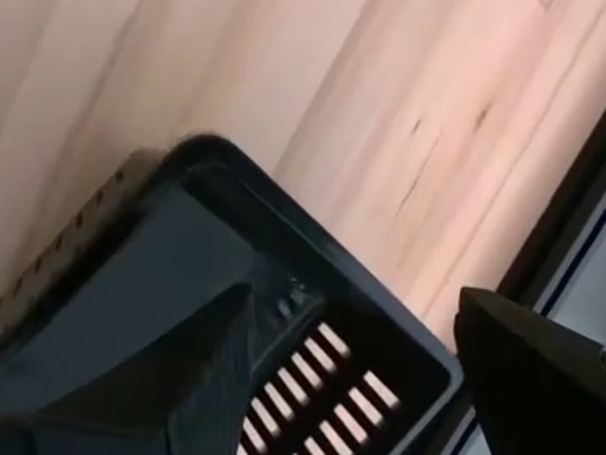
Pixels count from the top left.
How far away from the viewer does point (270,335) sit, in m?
~0.178 metres
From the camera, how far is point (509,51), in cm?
~18.0 centimetres
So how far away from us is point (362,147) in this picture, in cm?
~16.9 centimetres
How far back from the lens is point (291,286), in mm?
~172 millimetres
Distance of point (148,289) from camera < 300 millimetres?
yes
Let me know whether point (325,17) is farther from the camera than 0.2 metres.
no
